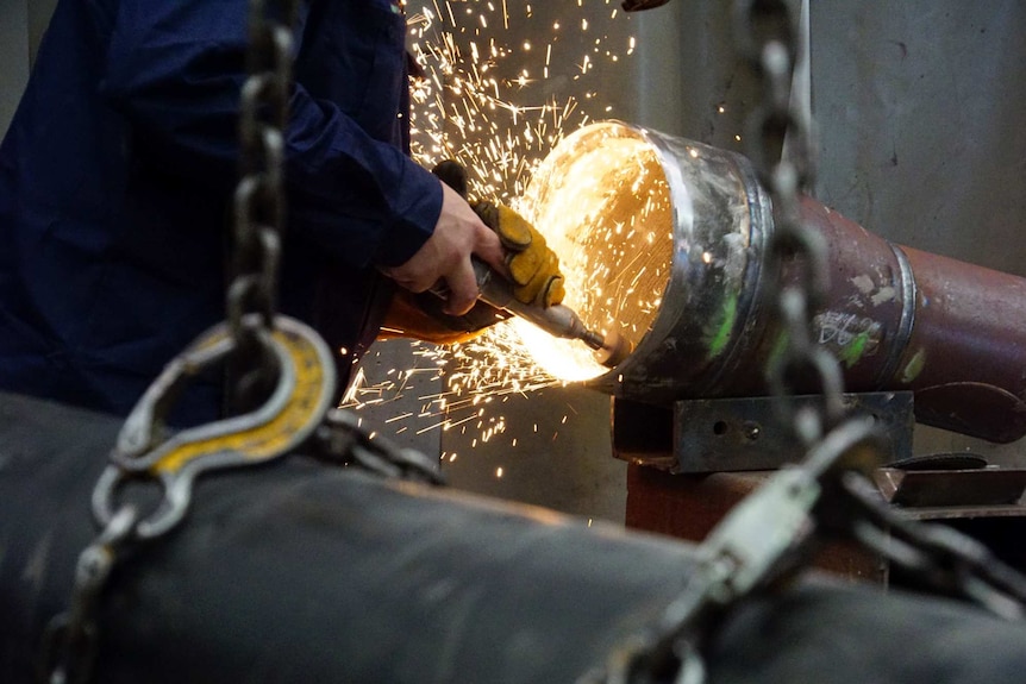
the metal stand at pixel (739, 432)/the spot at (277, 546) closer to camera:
The spot at (277, 546)
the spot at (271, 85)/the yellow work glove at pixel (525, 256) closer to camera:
The spot at (271, 85)
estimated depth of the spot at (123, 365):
135.8 centimeters
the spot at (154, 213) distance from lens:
136.6 centimeters
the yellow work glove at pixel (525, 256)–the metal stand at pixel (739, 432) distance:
26.7 centimeters
